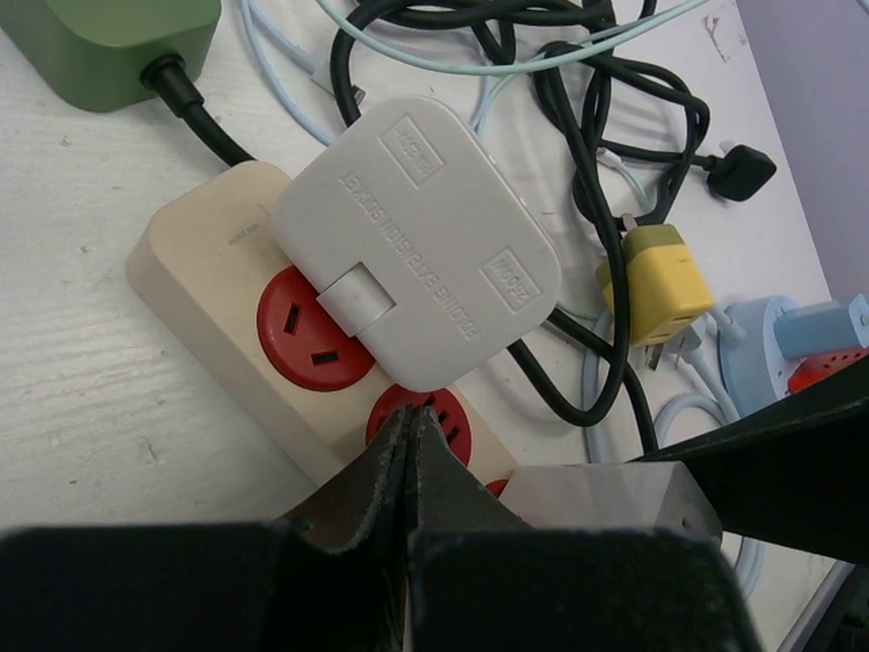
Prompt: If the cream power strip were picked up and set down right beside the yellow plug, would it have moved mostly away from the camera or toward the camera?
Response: away from the camera

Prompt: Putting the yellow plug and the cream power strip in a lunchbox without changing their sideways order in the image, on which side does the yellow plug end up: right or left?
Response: right

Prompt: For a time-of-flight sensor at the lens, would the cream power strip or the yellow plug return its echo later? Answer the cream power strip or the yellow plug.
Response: the yellow plug

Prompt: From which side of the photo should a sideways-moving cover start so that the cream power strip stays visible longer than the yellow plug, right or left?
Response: right

